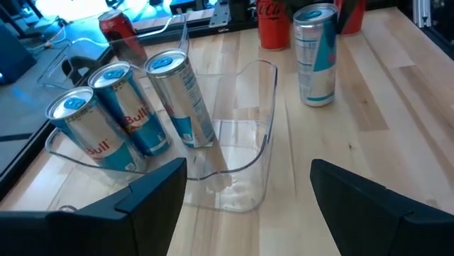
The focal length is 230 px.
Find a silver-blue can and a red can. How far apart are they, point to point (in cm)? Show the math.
Silver-blue can: at (76, 113), depth ≈ 23.5 cm
Red can: at (115, 25), depth ≈ 48.7 cm
Gap across the image ≈ 22.3 cm
Depth gap = 48.7 − 23.5 = 25.2 cm
Straight-line distance = √(gap across the image² + depth gap²) = √(22.3² + 25.2²) = 33.7 cm
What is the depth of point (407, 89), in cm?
35.2
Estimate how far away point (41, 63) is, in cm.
294.4
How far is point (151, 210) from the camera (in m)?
0.07
